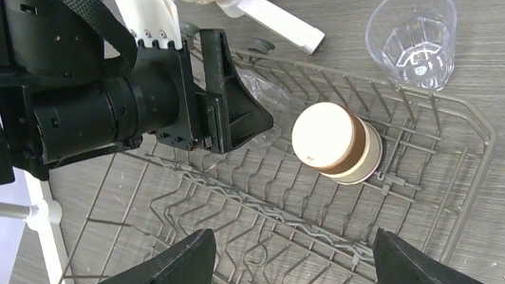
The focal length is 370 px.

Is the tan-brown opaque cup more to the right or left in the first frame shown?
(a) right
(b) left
a

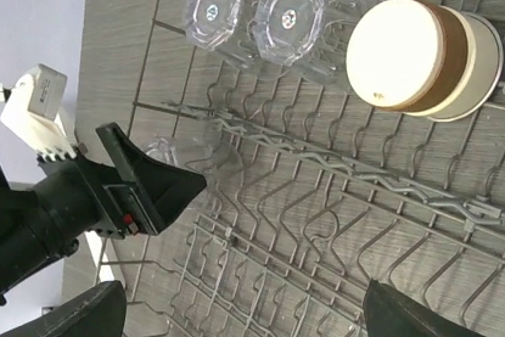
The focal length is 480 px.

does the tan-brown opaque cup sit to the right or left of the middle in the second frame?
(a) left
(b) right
b

